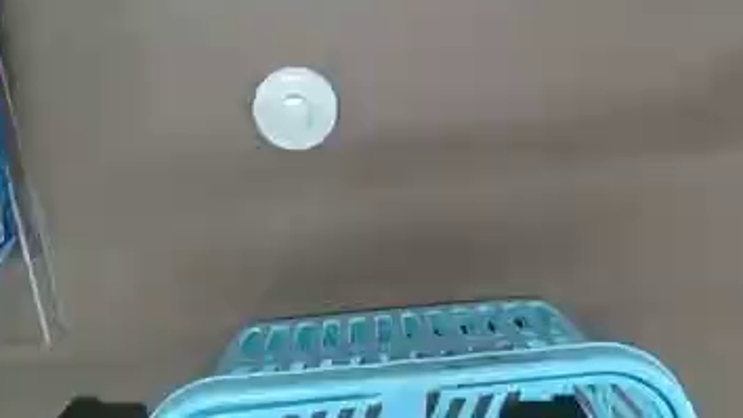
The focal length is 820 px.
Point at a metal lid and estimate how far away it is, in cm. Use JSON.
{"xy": [294, 110], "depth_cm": 58.5}
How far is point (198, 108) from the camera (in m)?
0.585
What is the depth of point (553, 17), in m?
0.586
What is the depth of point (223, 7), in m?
0.572
